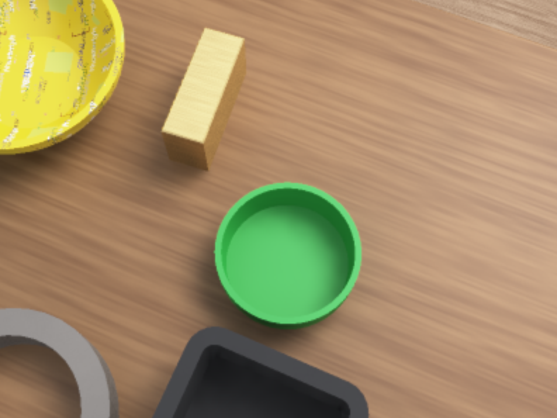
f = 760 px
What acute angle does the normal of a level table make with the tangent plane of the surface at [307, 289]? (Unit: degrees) 90°.
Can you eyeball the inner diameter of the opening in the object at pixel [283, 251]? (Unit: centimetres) 7 cm.
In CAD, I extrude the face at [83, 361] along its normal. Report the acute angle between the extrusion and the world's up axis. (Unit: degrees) 0°.
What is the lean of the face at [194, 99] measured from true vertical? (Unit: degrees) 90°.
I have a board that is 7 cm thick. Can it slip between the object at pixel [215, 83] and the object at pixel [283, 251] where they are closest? No.
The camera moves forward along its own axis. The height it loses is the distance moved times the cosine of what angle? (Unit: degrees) 20°.
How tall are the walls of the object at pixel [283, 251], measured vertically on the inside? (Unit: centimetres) 2 cm.
